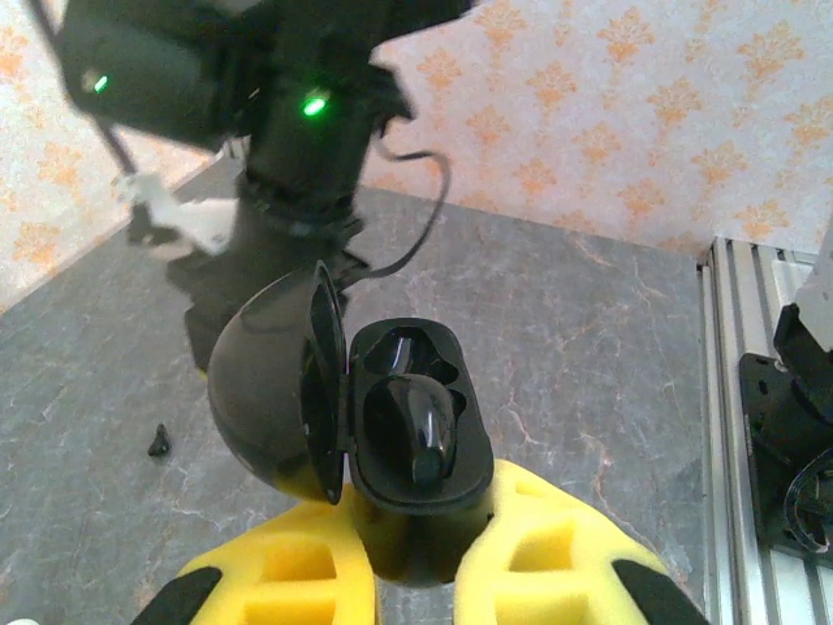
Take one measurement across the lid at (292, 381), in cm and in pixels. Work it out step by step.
Real size ≈ 1.9 cm
Endpoints: (208, 379), (340, 383)
Size in pixels = √((340 - 208)² + (383 - 379)²) = 132 px
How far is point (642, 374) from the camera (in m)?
0.49
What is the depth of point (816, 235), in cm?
61.7
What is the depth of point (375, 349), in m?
0.09
